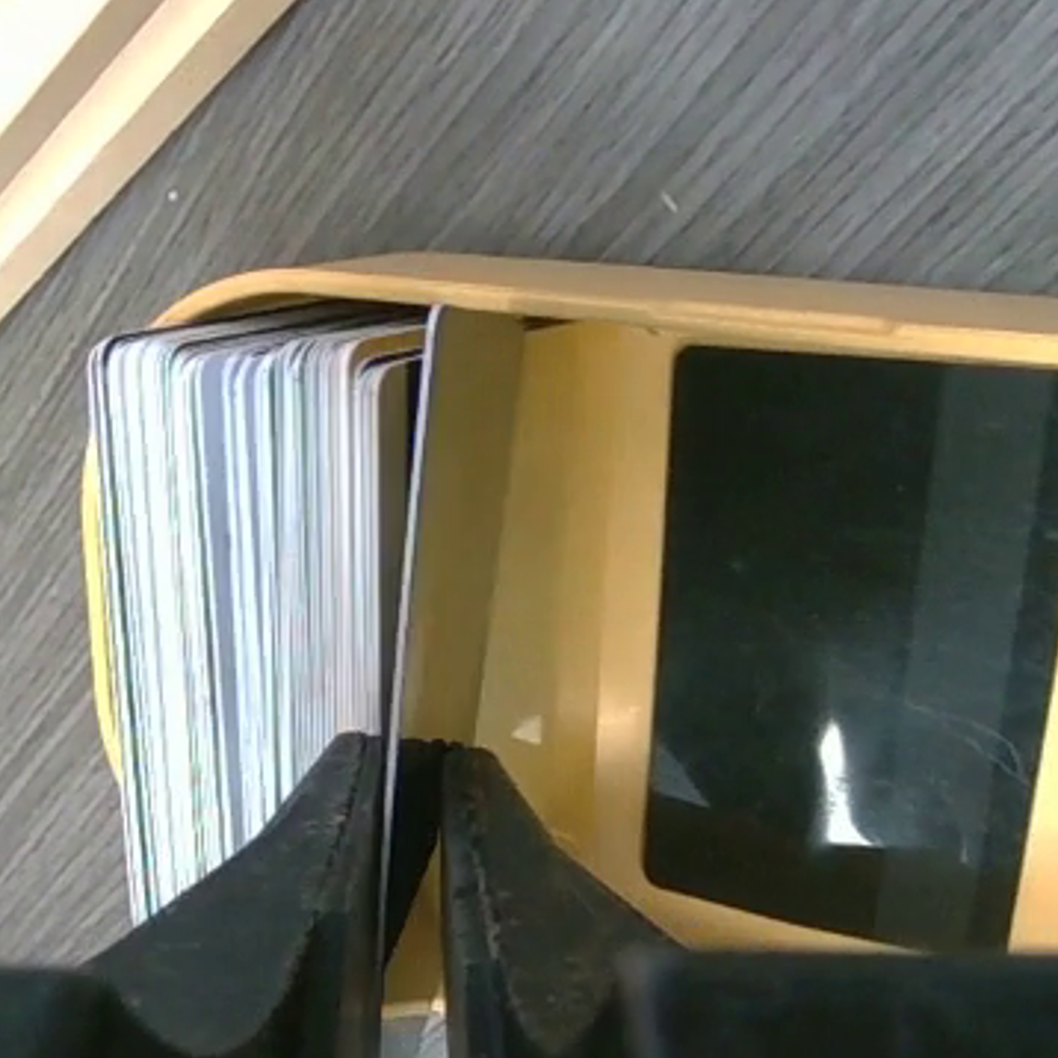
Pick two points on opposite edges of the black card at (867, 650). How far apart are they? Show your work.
True size ≈ 5.2 cm
Endpoints: (660, 635), (1052, 664)
Size in pixels = sqrt((1052 - 660)^2 + (664 - 635)^2) = 393 px
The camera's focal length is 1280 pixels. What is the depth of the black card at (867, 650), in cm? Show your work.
Distance = focal length * true size / size in pixels = 1280 * 5.2 / 393 = 16.9 cm
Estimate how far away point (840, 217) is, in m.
0.166
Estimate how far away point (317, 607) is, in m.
0.138
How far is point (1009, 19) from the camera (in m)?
0.150
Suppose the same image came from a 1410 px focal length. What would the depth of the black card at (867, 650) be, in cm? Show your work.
Distance = focal length * true size / size in pixels = 1410 * 5.2 / 393 = 18.7 cm
